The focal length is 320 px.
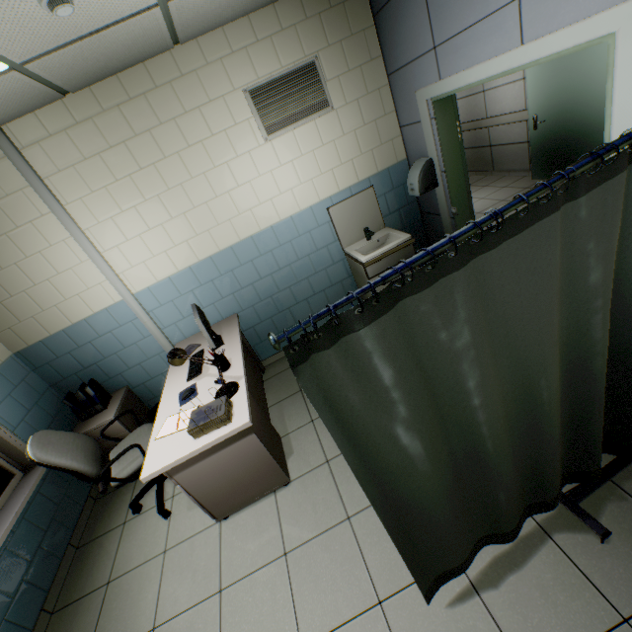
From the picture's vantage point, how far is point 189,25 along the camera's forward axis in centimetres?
246

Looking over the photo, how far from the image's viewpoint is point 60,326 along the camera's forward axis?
3.37 metres

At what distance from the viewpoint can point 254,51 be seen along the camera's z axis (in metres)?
2.89

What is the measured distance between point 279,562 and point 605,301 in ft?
7.89

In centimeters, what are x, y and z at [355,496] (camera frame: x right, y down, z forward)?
(30, 133, 234)

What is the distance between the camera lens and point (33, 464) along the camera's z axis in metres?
3.00

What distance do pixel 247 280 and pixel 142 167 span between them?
149cm

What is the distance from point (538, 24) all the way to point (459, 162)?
137cm

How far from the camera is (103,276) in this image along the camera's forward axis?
10.8 ft

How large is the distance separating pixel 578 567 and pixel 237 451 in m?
2.06

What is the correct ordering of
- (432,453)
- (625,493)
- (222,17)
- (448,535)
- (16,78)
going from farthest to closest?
(222,17) → (16,78) → (625,493) → (448,535) → (432,453)

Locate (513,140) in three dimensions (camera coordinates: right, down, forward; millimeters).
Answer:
(3735, -3306, 5961)

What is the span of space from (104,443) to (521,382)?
3.91 m

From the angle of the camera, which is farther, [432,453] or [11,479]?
[11,479]

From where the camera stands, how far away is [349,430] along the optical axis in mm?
999

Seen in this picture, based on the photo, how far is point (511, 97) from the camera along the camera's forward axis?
5.61 meters

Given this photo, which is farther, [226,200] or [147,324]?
[147,324]

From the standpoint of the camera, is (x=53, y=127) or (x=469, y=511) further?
(x=53, y=127)

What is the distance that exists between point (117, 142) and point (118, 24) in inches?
41.4

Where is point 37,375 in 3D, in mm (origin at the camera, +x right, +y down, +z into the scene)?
(-3083, 660, 3492)

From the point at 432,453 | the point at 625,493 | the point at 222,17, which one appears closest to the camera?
the point at 432,453

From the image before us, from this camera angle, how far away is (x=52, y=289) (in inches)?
126

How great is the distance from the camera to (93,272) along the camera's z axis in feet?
10.6
